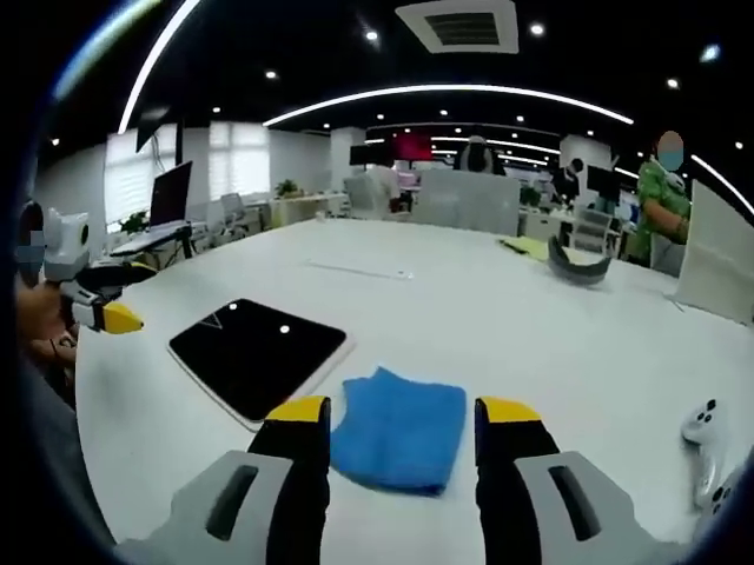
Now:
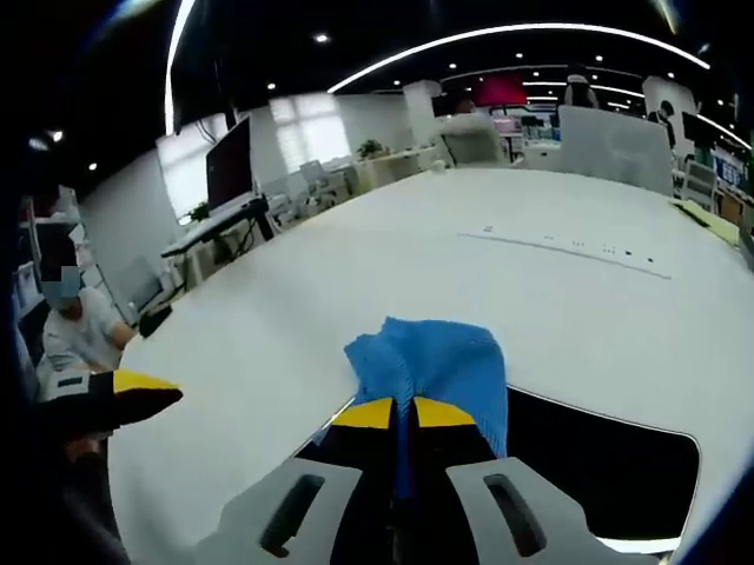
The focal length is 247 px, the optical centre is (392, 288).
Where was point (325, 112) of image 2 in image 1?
[256, 144]
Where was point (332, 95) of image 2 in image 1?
[266, 129]
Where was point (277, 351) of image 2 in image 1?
[193, 304]
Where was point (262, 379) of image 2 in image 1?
[185, 313]
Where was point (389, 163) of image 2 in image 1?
[300, 204]
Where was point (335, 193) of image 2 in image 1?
[247, 227]
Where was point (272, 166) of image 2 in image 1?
[198, 190]
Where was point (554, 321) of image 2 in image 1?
[308, 294]
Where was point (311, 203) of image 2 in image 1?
[226, 233]
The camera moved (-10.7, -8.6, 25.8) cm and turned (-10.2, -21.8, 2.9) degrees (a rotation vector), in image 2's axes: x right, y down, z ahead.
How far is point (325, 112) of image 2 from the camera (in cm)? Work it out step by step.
Same point in image 1: (256, 144)
Lens distortion: too large to triangulate
Depth ≈ 391.4 cm
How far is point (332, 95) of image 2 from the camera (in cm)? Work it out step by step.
Same point in image 1: (266, 129)
Lens distortion: too large to triangulate
Depth ≈ 386.4 cm
